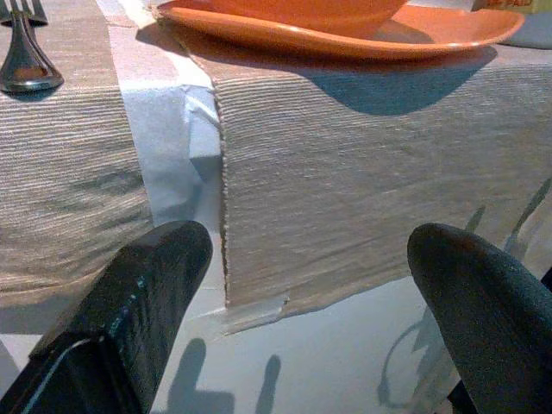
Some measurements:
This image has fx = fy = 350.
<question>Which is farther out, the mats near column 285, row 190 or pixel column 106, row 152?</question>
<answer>mats near column 285, row 190</answer>
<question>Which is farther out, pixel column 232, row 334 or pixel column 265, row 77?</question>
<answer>pixel column 232, row 334</answer>
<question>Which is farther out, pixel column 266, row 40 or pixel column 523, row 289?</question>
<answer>pixel column 266, row 40</answer>
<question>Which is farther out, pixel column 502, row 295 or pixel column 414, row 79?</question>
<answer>pixel column 414, row 79</answer>
